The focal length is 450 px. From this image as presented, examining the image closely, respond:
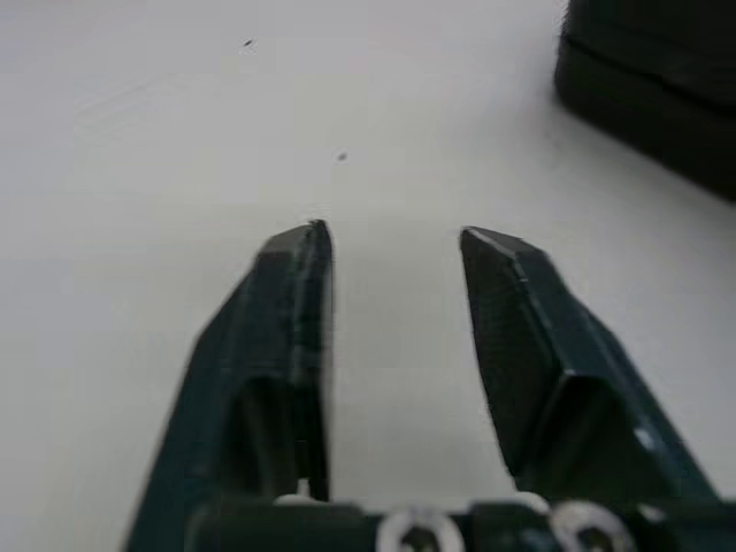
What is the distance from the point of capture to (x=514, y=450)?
0.227ft

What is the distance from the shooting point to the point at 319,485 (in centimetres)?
6.8

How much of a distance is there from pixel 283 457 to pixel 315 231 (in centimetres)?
4.0

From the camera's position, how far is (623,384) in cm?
5.8

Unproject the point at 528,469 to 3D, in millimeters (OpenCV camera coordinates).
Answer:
(25, 30, 69)

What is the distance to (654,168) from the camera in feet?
0.546

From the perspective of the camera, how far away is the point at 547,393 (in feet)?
0.197

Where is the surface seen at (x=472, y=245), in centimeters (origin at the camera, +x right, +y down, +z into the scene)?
(2.1, -0.6, 9.0)

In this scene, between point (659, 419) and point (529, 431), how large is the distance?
0.055 ft

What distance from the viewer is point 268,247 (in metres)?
0.075

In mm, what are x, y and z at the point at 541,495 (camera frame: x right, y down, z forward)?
(27, 34, 68)

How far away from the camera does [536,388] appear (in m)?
0.062

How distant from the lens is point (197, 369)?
0.060 metres

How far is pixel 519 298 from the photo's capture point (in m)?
0.067
